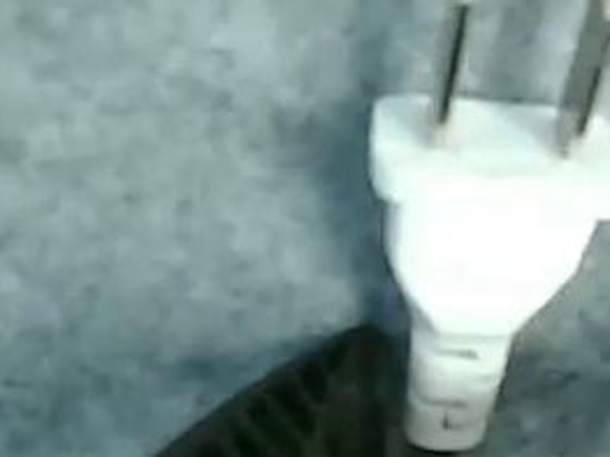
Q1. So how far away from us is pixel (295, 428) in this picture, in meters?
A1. It's roughly 0.104 meters from the lens.

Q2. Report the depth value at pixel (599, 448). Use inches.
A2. Estimated at 4.8 inches.

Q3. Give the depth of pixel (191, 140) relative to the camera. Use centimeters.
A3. 10.5 centimeters or so.

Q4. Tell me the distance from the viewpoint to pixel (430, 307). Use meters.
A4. I'd say 0.104 meters.

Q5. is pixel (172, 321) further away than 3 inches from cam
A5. yes

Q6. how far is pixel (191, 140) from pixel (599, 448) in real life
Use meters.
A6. About 0.059 meters apart.

